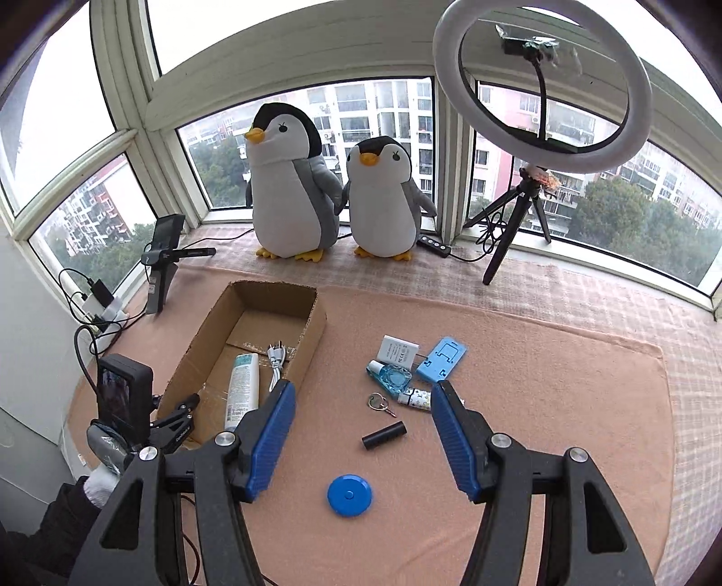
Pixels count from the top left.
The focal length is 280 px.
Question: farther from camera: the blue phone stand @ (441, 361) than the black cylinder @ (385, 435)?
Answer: yep

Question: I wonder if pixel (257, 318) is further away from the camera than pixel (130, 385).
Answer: yep

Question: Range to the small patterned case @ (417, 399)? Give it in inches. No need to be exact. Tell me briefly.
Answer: That's 12 in.

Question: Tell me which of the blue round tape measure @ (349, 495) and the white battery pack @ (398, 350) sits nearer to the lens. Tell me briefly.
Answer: That's the blue round tape measure.

